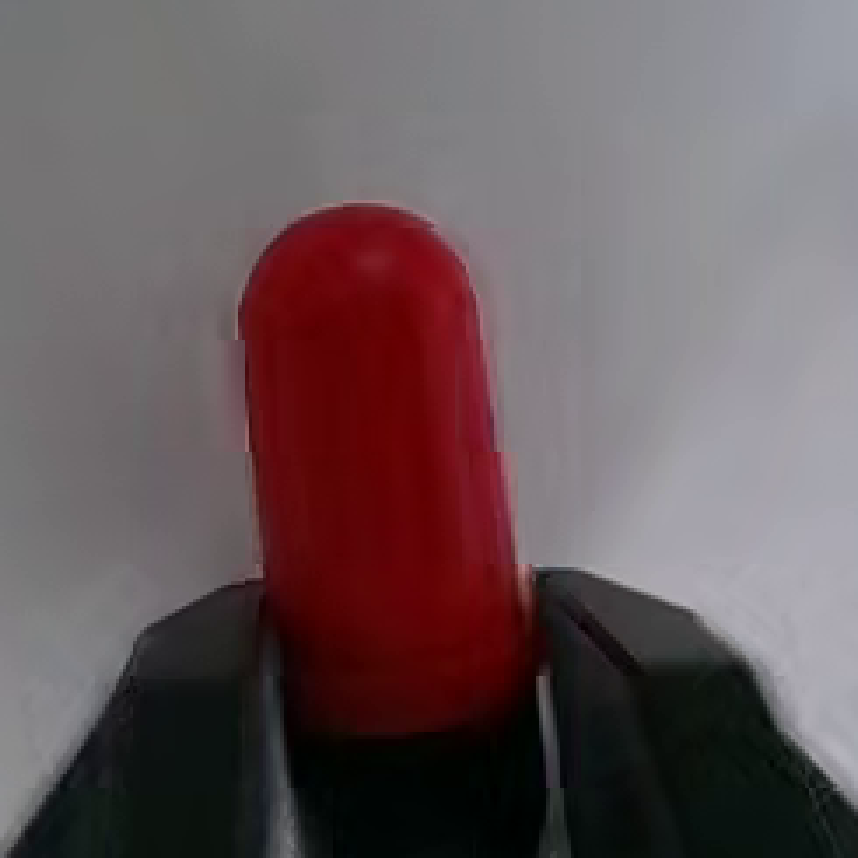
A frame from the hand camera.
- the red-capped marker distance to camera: 0.087 meters.
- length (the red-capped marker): 0.033 meters.
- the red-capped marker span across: 0.016 meters.
